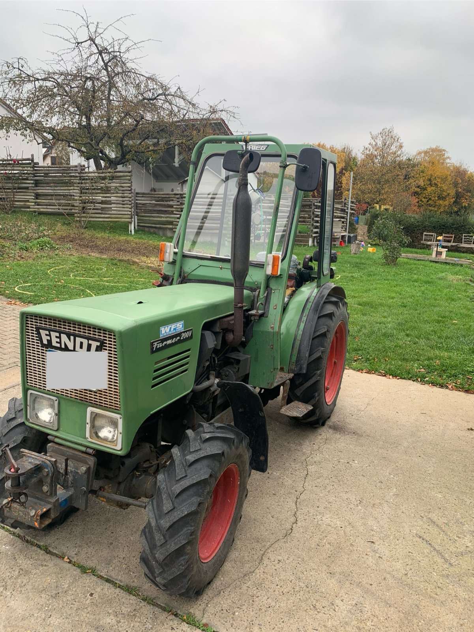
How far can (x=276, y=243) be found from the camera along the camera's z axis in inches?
144

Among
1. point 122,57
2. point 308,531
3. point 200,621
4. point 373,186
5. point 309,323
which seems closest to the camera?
point 200,621

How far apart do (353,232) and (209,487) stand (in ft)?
75.8

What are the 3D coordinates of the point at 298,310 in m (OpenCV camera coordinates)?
(0.51, -0.04, 3.91)

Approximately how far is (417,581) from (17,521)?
7.19 feet

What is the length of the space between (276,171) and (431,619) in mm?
3074

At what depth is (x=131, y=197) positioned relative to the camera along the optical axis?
16.5m

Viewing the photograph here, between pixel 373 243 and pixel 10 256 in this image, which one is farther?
pixel 373 243

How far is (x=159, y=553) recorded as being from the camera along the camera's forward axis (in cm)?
221

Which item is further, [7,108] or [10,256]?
[7,108]

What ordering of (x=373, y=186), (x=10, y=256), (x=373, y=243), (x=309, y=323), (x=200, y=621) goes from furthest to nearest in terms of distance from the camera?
(x=373, y=186)
(x=373, y=243)
(x=10, y=256)
(x=309, y=323)
(x=200, y=621)

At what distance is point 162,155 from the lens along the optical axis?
2131 cm

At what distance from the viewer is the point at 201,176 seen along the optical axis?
3900 millimetres

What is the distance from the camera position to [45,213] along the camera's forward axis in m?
16.8

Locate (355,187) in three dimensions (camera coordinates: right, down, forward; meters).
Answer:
(8.86, -9.58, 35.34)

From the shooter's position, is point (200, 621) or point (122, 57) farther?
point (122, 57)

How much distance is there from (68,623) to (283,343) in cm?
227

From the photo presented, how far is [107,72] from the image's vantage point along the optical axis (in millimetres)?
16359

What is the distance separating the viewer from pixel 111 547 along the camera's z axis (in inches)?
108

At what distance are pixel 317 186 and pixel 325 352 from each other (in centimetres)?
139

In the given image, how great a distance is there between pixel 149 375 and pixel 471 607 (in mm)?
2058

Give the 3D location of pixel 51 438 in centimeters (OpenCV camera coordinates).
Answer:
(-106, 70, 270)

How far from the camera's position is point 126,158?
18.2 meters
